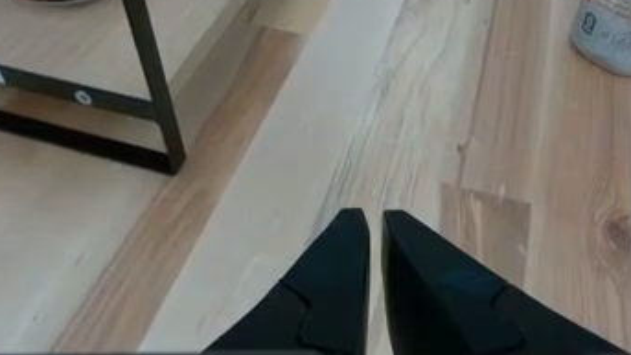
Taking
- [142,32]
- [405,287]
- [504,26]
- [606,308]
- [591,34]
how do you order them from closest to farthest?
1. [405,287]
2. [142,32]
3. [606,308]
4. [591,34]
5. [504,26]

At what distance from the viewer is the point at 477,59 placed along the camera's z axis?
1.061 feet

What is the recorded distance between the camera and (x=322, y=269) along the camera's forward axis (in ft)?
0.27

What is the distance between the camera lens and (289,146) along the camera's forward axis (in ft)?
0.93

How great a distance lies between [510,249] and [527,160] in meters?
0.05

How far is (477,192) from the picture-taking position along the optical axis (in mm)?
265

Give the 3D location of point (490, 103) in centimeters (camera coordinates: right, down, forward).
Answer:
(8.9, -3.8, 30.1)

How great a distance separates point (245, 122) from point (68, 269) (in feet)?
0.34

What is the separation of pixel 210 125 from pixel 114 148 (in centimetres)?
4.6

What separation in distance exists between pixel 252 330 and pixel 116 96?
0.646 ft

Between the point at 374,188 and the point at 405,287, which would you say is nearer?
the point at 405,287

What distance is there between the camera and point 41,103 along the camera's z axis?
29.9 centimetres

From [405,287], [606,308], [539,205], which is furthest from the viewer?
[539,205]

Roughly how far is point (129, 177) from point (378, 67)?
0.14 m

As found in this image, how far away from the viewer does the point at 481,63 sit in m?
0.32

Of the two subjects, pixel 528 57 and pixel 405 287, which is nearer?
pixel 405 287

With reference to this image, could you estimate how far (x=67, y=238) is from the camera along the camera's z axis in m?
0.25

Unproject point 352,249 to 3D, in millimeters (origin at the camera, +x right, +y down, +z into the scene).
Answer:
(5, 10, 87)

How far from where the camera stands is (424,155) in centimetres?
27.9

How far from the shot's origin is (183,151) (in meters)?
0.26

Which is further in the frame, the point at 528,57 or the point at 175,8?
the point at 528,57

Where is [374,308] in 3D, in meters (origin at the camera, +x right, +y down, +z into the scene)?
(0.022, 0.049, 0.228)

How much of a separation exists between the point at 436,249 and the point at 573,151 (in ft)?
0.72
